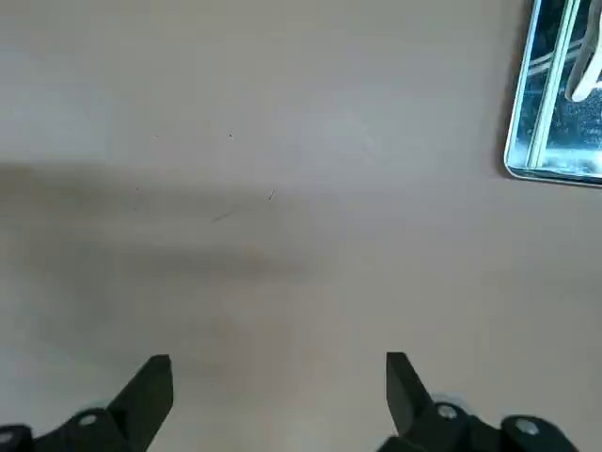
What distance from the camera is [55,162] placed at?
1.698ft

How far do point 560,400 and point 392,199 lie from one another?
1.375 feet

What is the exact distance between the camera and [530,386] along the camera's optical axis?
564 mm

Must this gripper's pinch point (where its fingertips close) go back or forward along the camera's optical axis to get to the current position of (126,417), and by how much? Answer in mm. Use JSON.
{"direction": "back", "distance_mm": 50}

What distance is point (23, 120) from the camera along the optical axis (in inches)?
20.01

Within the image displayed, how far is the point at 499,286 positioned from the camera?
1.770 ft

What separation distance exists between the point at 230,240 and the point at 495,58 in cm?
44.3

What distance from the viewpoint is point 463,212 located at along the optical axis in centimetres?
52.3

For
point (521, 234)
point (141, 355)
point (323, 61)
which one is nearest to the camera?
point (323, 61)

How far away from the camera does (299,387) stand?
1.868ft

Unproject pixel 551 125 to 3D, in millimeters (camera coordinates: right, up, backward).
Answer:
(343, 140, -497)

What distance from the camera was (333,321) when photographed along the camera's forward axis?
0.552 metres

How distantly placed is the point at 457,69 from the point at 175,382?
621mm

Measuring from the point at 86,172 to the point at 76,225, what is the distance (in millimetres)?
80

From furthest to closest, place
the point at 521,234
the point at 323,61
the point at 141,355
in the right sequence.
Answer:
the point at 141,355 > the point at 521,234 > the point at 323,61

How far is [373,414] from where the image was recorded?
0.575 m

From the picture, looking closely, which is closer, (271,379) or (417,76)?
(417,76)

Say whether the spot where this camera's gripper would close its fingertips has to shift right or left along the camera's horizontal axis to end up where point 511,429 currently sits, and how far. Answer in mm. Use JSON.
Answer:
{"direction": "right", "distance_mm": 61}

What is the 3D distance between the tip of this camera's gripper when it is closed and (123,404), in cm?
6.6

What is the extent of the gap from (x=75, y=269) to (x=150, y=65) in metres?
0.318

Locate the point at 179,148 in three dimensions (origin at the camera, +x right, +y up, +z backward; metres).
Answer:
(-0.174, 0.112, -0.513)

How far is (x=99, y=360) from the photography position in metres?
0.565

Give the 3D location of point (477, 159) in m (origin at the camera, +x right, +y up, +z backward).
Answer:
(0.247, 0.096, -0.511)

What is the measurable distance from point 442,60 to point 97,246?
0.557 metres

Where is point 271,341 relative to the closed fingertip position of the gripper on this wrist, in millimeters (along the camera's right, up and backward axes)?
(-39, -120, -402)

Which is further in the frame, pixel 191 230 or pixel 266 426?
pixel 266 426

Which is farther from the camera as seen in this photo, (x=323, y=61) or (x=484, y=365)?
(x=484, y=365)
